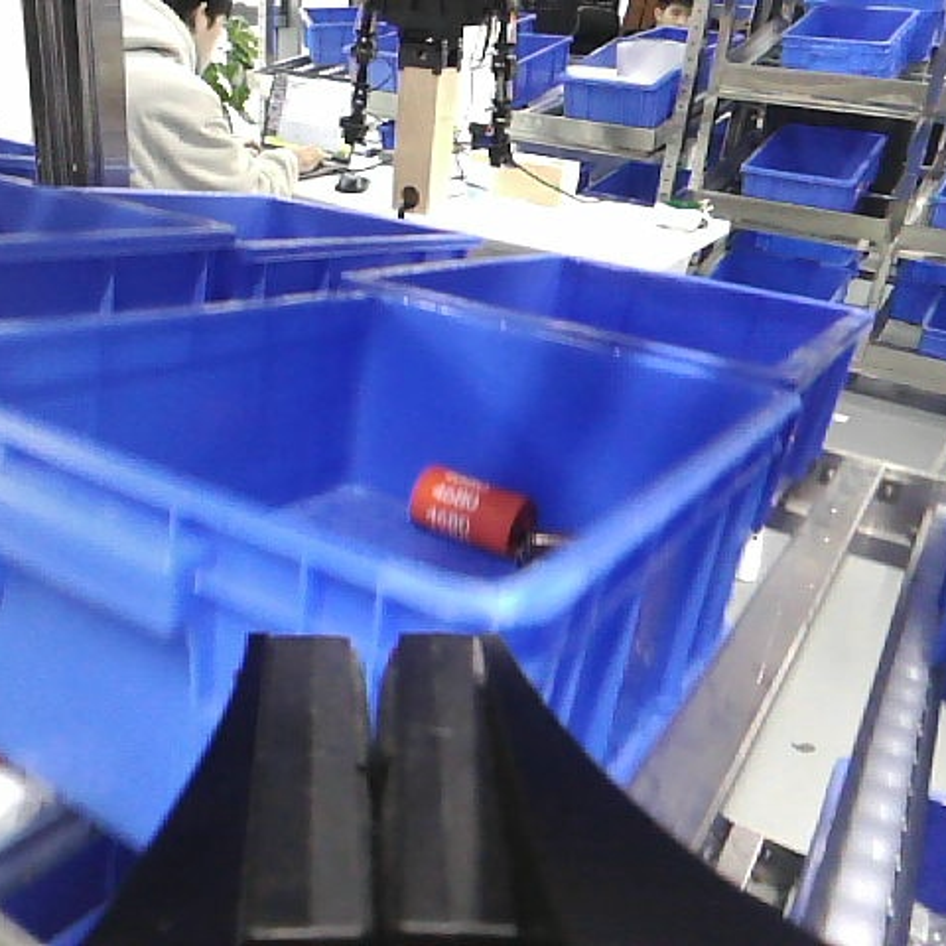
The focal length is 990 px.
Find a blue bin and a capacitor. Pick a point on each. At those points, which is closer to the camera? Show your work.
Blue bin: pixel (75, 690), depth ≈ 36.2 cm
Capacitor: pixel (468, 509), depth ≈ 66.3 cm
Comparison: 36.2 < 66.3
Answer: blue bin
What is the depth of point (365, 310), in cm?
72.5
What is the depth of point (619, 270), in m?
1.10
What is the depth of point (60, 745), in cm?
37.6
